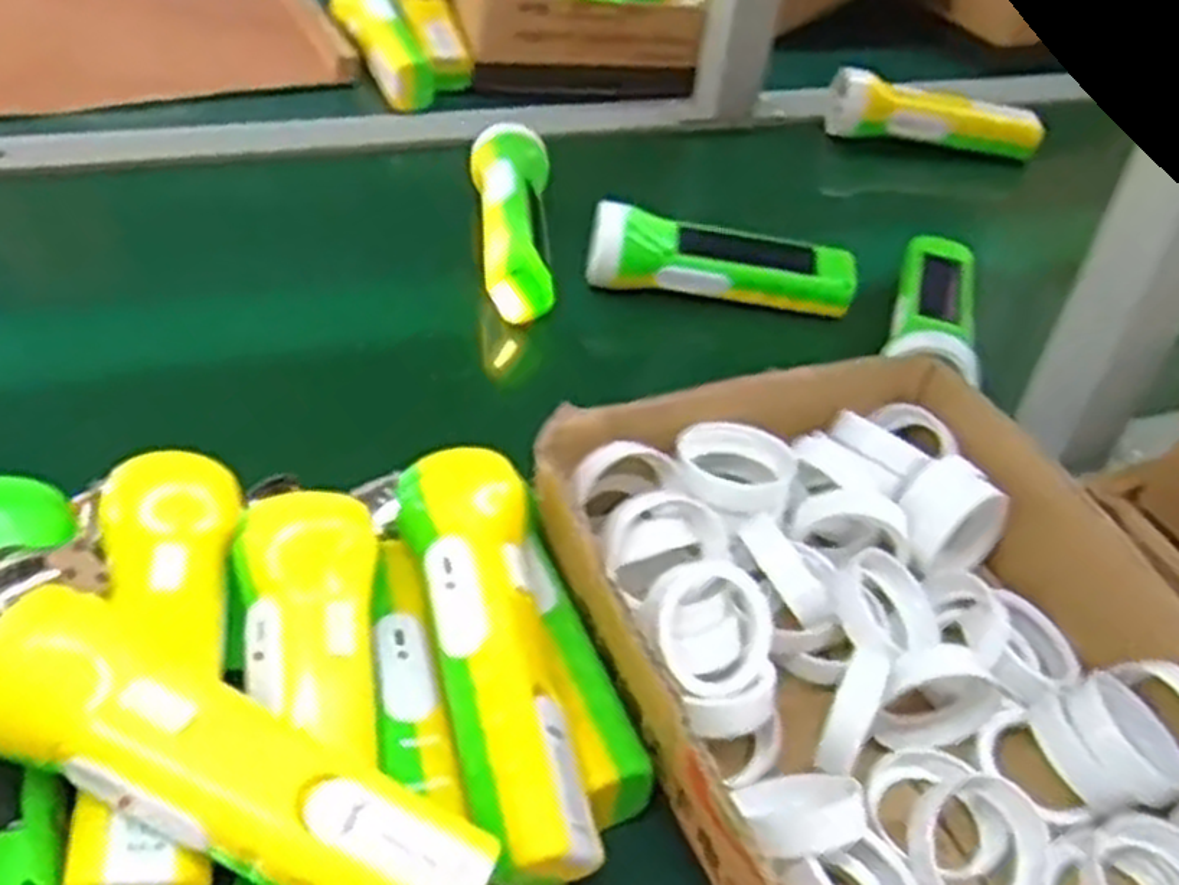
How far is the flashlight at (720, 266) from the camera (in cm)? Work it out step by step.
Edge pixels: (588, 241), (854, 293)
Actual span ~ 17.3 cm
Span in pixels = sqrt((854 - 588)**2 + (293 - 241)**2) = 271 px
Focal length ~ 1120 px
Distance from the camera = focal length * actual span / span in pixels = 1120 * 17.3 / 271 = 71.5 cm
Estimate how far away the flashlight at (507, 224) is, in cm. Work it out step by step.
Edge pixels: (503, 123), (528, 324)
Actual span ~ 13.1 cm
Span in pixels = sqrt((528 - 503)**2 + (324 - 123)**2) = 203 px
Distance from the camera = focal length * actual span / span in pixels = 1120 * 13.1 / 203 = 72.3 cm
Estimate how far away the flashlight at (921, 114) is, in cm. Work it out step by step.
Edge pixels: (829, 100), (1044, 135)
Actual span ~ 17.7 cm
Span in pixels = sqrt((1044 - 829)**2 + (135 - 100)**2) = 218 px
Distance from the camera = focal length * actual span / span in pixels = 1120 * 17.7 / 218 = 90.9 cm
